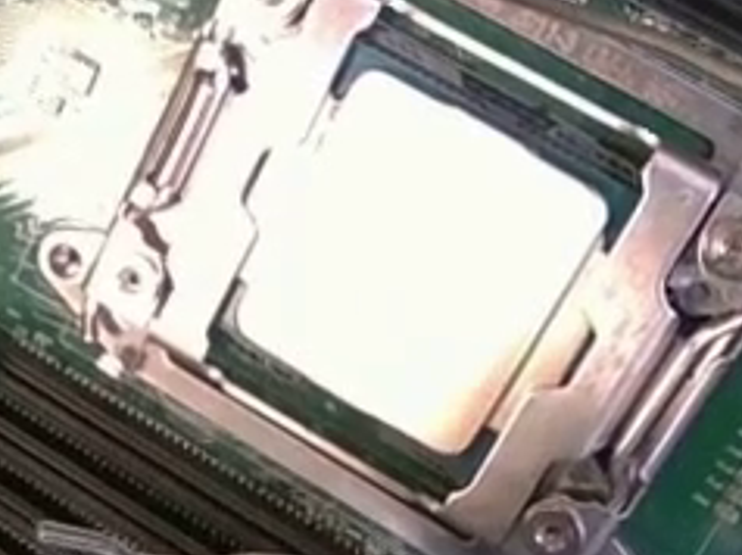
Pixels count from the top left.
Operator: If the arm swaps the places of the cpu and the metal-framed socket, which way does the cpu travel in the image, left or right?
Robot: right
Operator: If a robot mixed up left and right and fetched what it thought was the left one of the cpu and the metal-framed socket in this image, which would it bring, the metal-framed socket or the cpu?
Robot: the metal-framed socket
